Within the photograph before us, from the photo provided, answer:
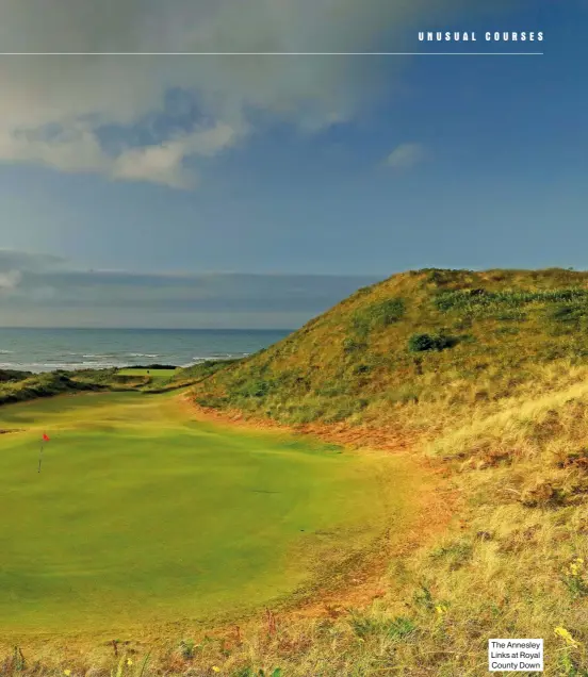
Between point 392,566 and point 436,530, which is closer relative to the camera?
point 392,566

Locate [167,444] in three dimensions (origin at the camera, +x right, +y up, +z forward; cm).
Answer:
(-431, -362, 1753)

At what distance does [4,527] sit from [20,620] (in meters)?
3.54

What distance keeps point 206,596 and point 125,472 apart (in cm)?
705

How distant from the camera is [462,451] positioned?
1558 cm

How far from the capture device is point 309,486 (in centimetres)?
1314

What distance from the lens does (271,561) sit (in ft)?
29.3

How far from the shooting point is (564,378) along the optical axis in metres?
22.1

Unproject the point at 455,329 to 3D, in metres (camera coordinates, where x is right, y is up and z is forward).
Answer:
(9.54, 0.54, 30.36)

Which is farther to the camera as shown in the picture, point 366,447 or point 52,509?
point 366,447

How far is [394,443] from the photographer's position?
1906 cm

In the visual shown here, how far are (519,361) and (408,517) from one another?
16474 millimetres

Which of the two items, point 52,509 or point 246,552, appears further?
point 52,509

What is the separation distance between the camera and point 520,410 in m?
17.4

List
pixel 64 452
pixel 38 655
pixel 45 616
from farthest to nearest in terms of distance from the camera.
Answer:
pixel 64 452, pixel 45 616, pixel 38 655

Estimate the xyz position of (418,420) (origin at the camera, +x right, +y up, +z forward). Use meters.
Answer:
(5.13, -3.41, 21.23)

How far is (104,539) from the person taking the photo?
9.45 meters

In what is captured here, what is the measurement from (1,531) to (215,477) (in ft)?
17.3

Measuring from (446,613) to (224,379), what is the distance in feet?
99.4

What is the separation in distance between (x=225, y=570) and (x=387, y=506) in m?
4.76

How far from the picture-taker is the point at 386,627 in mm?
5918

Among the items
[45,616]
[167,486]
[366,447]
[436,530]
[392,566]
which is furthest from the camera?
[366,447]

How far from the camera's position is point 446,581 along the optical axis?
299 inches
